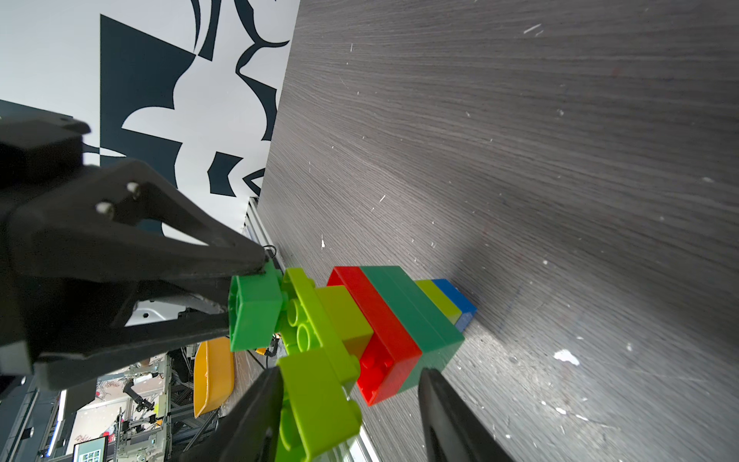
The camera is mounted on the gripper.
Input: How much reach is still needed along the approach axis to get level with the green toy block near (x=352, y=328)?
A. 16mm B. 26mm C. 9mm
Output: B
